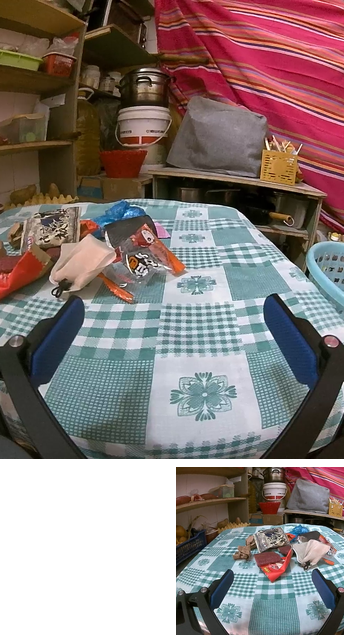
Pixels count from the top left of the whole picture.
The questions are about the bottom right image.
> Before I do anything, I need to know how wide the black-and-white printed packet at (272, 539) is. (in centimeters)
That'd be about 11.2 cm.
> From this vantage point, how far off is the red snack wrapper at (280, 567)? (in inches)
It's roughly 8.3 in from the lens.
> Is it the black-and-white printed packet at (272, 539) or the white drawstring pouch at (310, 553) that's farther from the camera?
The black-and-white printed packet, by depth.
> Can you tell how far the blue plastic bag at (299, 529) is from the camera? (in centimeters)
About 38.7 cm.
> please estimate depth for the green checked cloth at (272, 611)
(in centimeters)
About 13.0 cm.
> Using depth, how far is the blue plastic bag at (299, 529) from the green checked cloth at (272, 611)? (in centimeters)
Approximately 33.0 cm.
